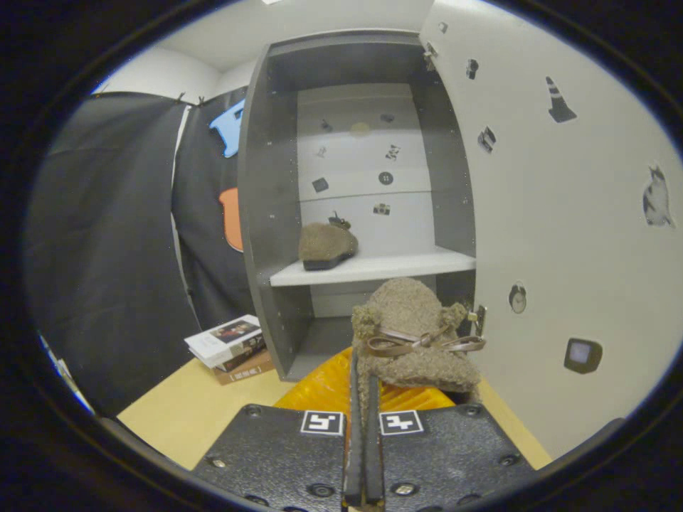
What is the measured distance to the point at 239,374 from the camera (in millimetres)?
461

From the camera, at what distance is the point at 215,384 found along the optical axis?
435 mm

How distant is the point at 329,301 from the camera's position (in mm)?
577

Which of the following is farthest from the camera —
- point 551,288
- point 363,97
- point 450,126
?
point 363,97

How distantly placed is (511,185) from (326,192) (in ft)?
1.486

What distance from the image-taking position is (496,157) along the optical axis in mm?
212

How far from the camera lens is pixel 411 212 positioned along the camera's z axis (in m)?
0.565

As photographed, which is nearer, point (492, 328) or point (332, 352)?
point (492, 328)

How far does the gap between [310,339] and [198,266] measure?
0.709m

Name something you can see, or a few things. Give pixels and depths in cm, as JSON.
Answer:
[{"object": "shelf", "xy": [395, 267], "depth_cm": 36.2}, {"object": "shoe cabinet", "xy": [267, 177], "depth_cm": 37.5}]

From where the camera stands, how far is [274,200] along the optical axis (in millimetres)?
410

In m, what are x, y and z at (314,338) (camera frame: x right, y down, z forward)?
(-0.061, 0.200, 0.467)

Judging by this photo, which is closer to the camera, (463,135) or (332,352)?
(463,135)

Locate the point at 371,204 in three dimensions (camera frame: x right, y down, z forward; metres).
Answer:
(0.073, -0.150, 0.575)

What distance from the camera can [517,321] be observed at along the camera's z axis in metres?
0.214

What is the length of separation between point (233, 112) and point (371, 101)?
0.703 meters

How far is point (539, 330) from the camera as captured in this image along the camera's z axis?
0.170m

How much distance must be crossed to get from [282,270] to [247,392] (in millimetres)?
345
